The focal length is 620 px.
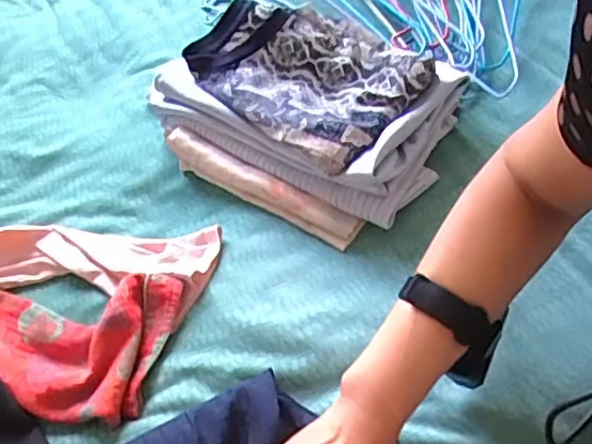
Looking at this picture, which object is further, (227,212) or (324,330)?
(227,212)

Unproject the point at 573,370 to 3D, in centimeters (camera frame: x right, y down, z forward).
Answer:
(23.1, 12.4, 50.5)

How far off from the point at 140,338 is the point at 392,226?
10.34 inches

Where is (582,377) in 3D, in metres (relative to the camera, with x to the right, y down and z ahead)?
(0.237, 0.128, 0.501)

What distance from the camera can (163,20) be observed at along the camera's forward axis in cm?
93.2

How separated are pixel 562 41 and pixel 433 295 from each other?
447mm

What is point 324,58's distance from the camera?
26.25 inches

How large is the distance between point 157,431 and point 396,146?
33.9 cm

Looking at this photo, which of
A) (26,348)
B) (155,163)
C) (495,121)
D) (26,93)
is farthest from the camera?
(26,93)

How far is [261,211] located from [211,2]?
1.392ft

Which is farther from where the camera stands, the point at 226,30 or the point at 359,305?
the point at 226,30

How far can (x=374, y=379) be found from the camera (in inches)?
16.51

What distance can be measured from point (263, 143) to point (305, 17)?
15.8 cm

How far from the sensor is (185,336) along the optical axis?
0.574 m

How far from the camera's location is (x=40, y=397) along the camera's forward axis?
1.828 feet

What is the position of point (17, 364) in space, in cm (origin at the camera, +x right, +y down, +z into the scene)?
(-26.4, 13.5, 58.8)

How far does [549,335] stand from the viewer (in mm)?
524

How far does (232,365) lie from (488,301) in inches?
9.30

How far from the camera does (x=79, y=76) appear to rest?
2.926ft

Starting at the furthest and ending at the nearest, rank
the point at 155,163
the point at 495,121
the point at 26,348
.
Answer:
the point at 155,163, the point at 495,121, the point at 26,348

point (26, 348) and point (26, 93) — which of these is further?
point (26, 93)

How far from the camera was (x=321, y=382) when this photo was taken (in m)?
0.526

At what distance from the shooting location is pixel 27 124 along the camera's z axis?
0.829 m
